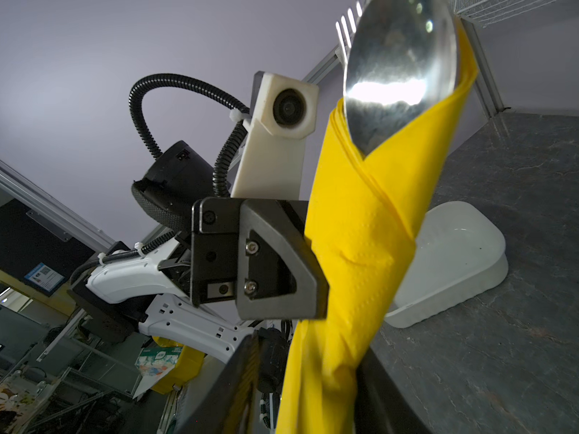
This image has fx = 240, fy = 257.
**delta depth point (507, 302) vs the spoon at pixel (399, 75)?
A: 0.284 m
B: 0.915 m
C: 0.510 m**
A

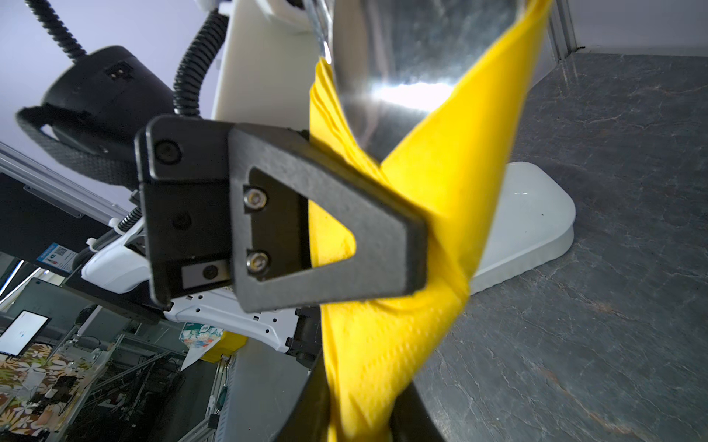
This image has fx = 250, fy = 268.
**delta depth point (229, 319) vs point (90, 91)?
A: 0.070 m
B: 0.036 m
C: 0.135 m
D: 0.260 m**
D

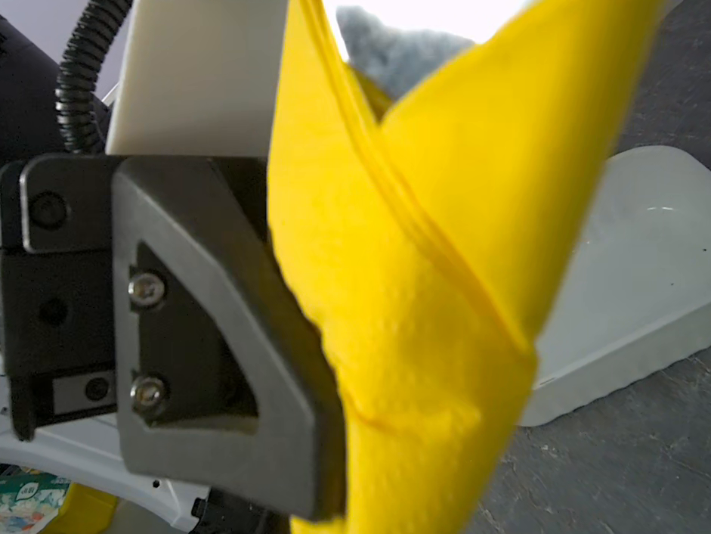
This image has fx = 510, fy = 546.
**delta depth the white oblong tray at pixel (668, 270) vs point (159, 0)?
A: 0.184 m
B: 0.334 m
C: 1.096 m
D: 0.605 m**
B

